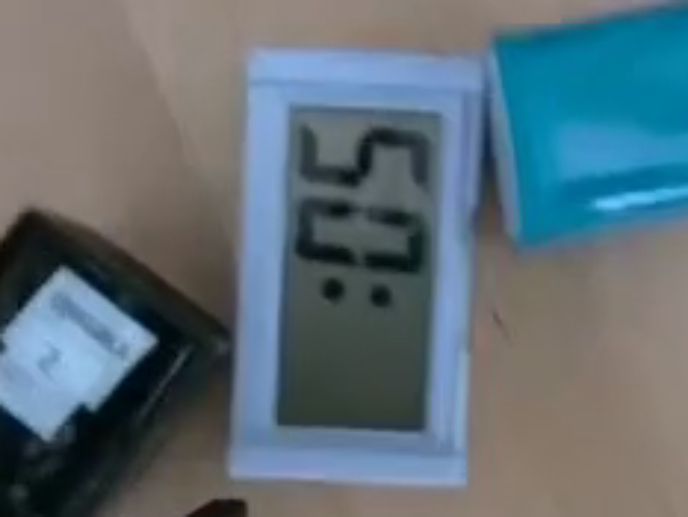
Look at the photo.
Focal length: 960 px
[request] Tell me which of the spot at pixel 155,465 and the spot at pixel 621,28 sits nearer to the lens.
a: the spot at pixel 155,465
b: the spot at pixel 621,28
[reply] b: the spot at pixel 621,28
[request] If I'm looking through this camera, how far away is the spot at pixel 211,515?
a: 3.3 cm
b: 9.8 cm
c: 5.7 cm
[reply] b: 9.8 cm
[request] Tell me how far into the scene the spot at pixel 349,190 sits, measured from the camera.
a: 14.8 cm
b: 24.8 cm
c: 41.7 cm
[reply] a: 14.8 cm
